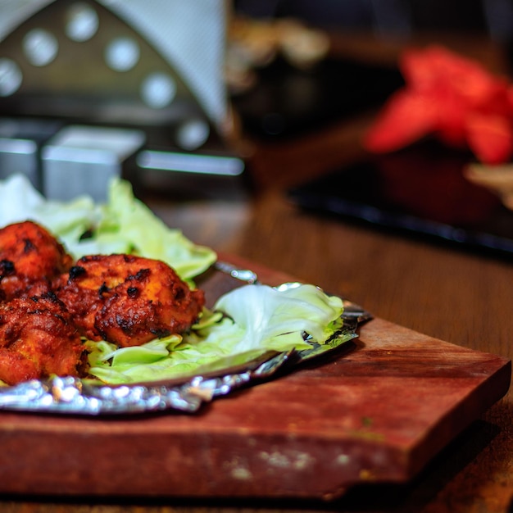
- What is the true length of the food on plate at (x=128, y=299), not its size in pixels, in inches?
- 2.2 inches
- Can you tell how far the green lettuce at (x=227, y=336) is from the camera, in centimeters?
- 47.9 centimeters
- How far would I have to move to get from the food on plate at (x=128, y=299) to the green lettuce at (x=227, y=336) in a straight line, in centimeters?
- 4.3 centimeters
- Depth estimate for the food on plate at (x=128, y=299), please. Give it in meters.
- 0.461 meters
